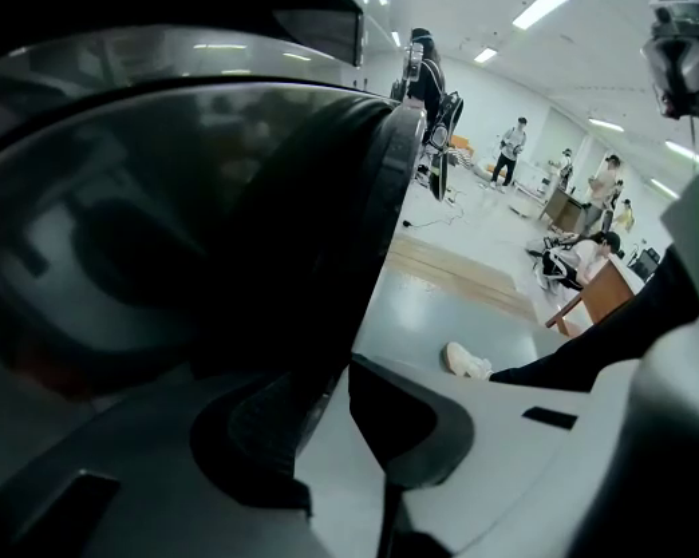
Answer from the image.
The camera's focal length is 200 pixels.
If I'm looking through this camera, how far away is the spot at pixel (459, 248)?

The camera is 1.81 metres from the spot at pixel (459, 248).

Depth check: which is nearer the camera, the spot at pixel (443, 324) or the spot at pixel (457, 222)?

The spot at pixel (443, 324).

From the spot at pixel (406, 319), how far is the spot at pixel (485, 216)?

It's about 2.53 metres.

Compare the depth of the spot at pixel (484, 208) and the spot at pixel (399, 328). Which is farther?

It would be the spot at pixel (484, 208).

